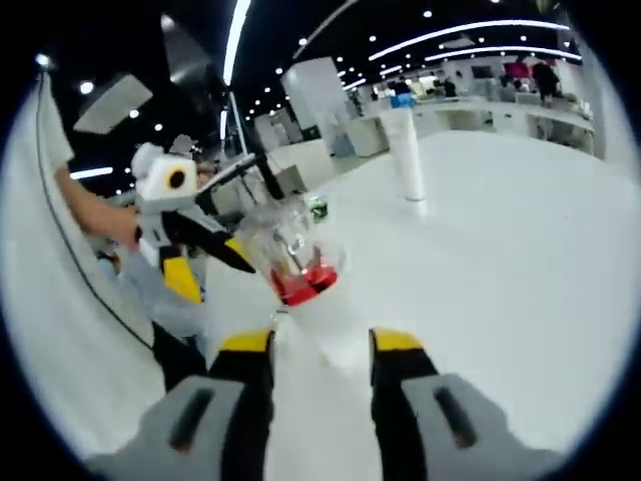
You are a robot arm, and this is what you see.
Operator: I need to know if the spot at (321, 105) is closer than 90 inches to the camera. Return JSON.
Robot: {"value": false}
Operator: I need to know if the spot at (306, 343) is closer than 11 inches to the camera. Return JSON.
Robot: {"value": true}
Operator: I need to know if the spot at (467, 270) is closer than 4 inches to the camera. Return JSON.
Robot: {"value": false}
